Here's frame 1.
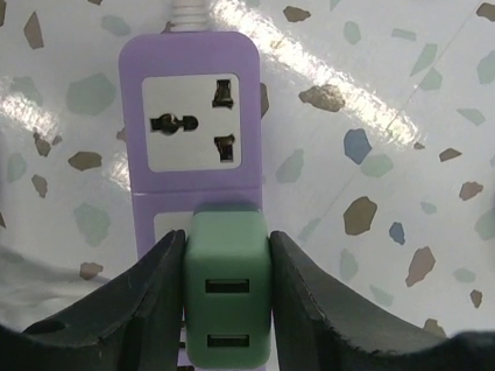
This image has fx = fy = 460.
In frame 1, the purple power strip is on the left.
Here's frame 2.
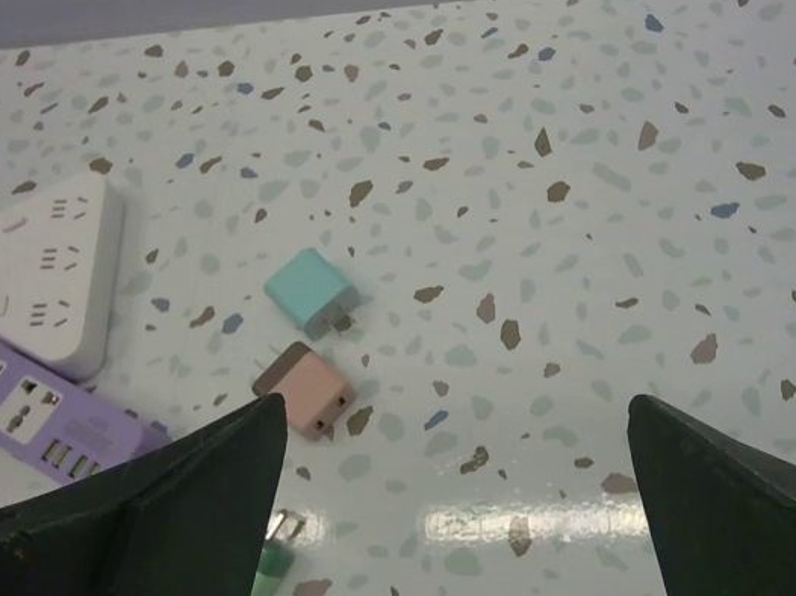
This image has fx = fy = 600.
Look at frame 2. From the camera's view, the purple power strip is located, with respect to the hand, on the left.
